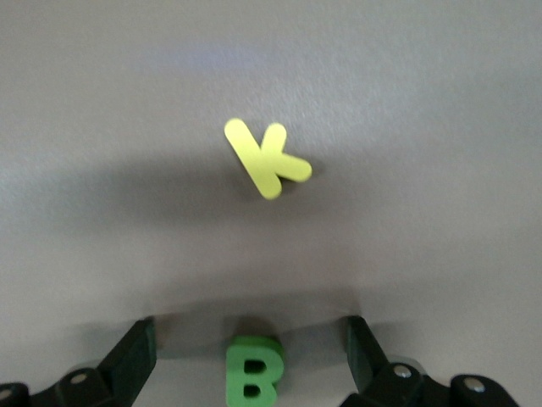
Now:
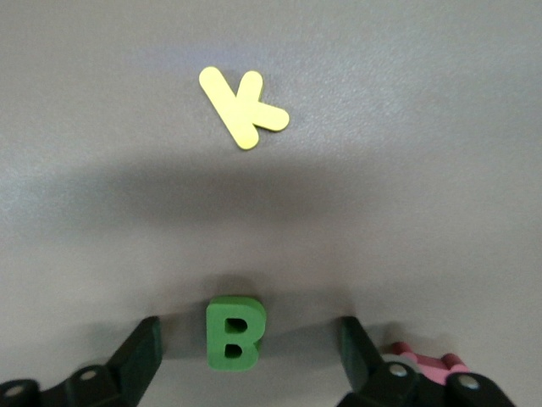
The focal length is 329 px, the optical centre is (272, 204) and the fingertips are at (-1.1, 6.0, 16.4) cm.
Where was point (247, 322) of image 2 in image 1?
[266, 363]
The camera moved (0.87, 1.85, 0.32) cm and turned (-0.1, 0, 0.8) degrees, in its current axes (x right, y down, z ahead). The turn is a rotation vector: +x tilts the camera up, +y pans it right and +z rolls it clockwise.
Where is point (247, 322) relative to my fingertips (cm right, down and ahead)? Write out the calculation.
Same point in image 1: (266, 363)
Lens distortion: small
Without the rotation = (266, 363) rotated by (0.1, 0, -0.8) degrees = (268, 362)
Parallax in y = 362 − 322 = 40 px
Pixels from centre = 362 − 204 = 158 px
Depth = (focal length × move down − pixels from centre × move ahead) / parallax = (329 × 1.85 − 158 × 0.32) / 40 = (608.65 − 50.56) / 40 = 558.09 / 40 = 14.0 cm
Right of the camera = (x − centre x) × depth / focal length = (247 − 272) × 14.0 / 329 = -1.1 cm
Down from the camera = (y − centre y) × depth / focal length = (322 − 204) × 14.0 / 329 = 5.0 cm
Offset = (right, down, depth) − fingertips = (-1.1, 5.0, 14.0) − (-1.1, 6.0, 16.4) = (0.0, -1.0, -2.4) cm
Between the fingers? maybe
